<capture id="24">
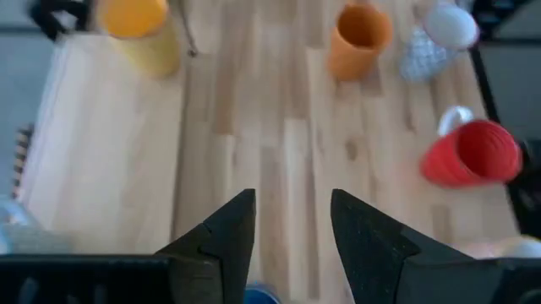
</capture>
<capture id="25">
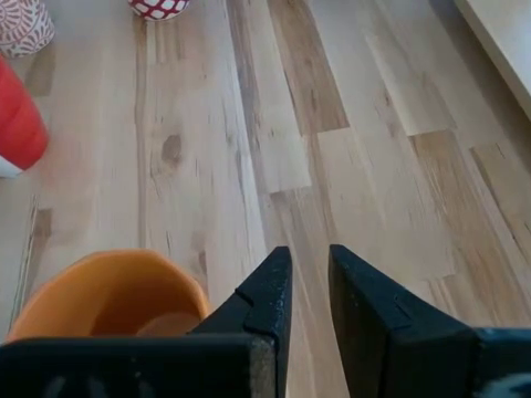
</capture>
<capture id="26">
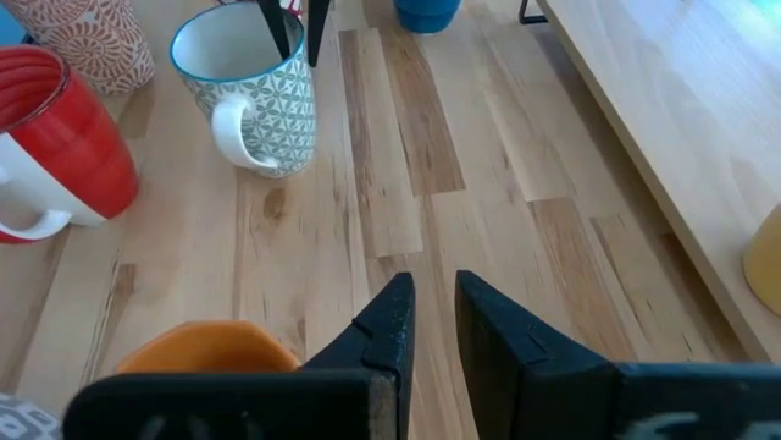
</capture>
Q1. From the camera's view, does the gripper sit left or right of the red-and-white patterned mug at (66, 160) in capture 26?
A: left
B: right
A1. B

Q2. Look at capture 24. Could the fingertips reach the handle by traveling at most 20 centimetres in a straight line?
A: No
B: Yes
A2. A

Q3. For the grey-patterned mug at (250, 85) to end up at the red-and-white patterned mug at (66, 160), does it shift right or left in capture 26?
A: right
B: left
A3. B

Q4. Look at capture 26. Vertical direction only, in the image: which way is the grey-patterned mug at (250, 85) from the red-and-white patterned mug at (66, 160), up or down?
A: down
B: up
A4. B

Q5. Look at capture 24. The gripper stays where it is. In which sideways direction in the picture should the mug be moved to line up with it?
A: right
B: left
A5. B

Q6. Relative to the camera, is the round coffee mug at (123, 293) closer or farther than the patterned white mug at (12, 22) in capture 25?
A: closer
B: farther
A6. A

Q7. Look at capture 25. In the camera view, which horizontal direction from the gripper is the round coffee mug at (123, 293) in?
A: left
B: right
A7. A

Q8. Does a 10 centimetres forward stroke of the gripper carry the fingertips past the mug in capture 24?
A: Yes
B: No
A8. B

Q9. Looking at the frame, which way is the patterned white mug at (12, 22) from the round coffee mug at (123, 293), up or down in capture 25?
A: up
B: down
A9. A

